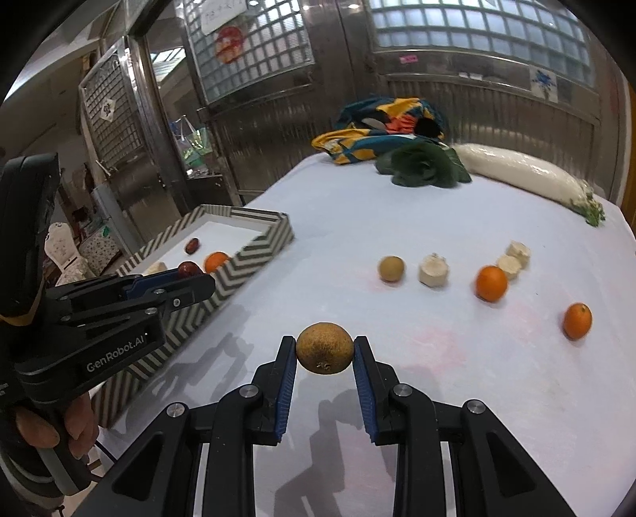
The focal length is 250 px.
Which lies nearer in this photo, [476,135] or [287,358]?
[287,358]

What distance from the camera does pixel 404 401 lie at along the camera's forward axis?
0.231 feet

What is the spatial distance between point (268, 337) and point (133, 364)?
5.31 inches

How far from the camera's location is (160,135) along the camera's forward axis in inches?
51.74

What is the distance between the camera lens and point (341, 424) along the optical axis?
142mm

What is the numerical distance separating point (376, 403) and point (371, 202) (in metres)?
0.327

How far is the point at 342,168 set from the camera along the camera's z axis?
49.4 cm

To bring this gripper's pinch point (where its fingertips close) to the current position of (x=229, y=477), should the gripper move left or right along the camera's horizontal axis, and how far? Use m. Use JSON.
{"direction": "left", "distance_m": 0.023}

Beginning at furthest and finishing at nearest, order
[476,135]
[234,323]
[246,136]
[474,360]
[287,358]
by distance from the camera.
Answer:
[246,136] → [476,135] → [234,323] → [474,360] → [287,358]

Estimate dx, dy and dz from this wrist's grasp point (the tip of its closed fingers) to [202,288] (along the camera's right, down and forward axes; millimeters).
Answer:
(-83, -32, 30)

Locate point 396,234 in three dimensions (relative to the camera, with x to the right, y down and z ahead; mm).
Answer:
(92, -58, 280)

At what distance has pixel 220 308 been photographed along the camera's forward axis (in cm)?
24.3

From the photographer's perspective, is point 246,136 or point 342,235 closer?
point 342,235

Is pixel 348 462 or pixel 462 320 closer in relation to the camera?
pixel 348 462

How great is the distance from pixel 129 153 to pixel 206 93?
112.4 centimetres

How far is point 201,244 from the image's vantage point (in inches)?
14.06

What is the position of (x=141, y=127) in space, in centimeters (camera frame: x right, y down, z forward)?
(-129.3, -112.7, 114.5)

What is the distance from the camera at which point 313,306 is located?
22.3 centimetres

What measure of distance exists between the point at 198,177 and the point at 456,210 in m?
1.783

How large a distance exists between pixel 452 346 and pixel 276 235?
0.221 meters

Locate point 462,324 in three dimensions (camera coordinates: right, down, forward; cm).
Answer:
(11.8, 3.4, 17.5)

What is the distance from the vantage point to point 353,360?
0.113 metres

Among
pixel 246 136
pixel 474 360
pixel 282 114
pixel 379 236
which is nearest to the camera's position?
pixel 474 360

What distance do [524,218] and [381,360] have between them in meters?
0.311

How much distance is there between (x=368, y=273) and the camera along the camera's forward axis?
0.240 m

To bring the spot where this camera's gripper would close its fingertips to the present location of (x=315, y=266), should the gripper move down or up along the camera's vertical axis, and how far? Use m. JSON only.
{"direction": "up", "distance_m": 0.054}

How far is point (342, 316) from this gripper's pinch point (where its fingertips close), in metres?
0.082
